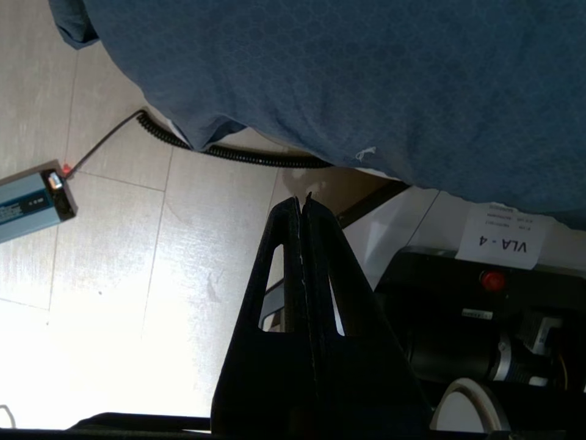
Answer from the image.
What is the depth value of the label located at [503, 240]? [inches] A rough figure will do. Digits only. 20
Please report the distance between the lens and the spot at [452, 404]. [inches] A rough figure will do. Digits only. 15
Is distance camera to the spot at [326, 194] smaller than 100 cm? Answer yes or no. yes
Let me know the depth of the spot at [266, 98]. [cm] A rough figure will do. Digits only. 22
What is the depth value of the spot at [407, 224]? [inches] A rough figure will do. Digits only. 20
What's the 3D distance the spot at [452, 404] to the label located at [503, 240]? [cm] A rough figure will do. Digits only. 22
